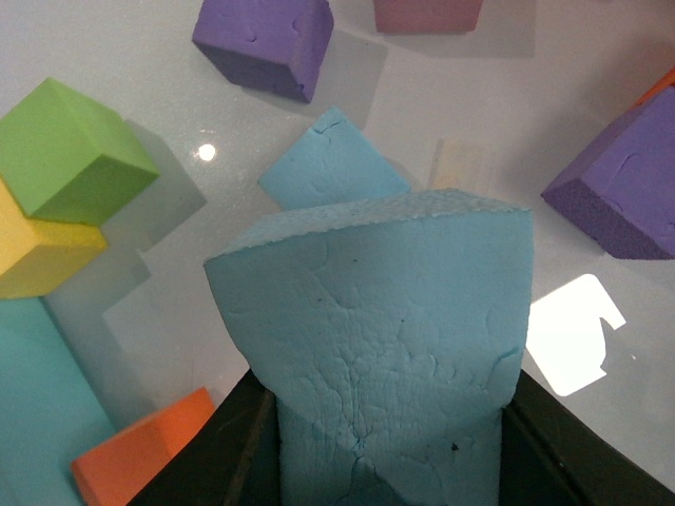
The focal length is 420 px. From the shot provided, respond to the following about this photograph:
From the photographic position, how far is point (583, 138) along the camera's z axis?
0.26 m

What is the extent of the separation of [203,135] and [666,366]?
32.7cm

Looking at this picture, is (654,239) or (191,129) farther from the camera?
(191,129)

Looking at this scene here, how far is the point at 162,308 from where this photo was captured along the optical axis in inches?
11.62

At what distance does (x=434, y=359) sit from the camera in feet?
0.25

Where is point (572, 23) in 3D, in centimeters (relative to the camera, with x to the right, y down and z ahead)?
(14.6, -14.7, 25.9)

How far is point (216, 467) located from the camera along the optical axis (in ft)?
0.20

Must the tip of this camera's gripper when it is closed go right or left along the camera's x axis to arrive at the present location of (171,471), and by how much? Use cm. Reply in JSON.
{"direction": "left", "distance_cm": 3.3}

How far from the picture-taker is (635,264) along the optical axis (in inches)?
9.76

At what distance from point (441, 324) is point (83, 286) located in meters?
0.31

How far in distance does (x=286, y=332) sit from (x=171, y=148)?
26.4 centimetres

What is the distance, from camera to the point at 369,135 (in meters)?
0.28

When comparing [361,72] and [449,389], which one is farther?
[361,72]

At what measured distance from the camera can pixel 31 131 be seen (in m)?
0.24

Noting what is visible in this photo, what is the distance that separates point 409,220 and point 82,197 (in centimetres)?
25.1

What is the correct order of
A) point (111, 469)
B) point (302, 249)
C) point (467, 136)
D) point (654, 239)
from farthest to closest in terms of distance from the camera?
point (467, 136), point (111, 469), point (654, 239), point (302, 249)

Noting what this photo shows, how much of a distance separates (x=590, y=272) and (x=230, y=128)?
25.0cm

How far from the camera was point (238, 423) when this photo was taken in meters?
0.07

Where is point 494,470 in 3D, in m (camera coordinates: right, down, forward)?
(0.030, 0.040, 0.079)

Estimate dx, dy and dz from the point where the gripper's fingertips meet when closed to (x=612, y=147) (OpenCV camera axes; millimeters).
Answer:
(120, -74, 94)

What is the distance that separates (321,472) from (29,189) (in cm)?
25.0

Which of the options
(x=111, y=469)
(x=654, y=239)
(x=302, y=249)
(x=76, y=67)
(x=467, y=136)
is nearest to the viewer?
(x=302, y=249)

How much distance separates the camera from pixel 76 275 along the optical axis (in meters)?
0.31

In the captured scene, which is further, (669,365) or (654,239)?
(669,365)

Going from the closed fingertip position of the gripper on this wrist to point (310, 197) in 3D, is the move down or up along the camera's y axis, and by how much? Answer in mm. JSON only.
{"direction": "up", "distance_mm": 53}

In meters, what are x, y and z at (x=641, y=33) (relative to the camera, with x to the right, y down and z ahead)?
(0.184, -0.137, 0.252)

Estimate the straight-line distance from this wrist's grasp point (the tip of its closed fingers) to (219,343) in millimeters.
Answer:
209
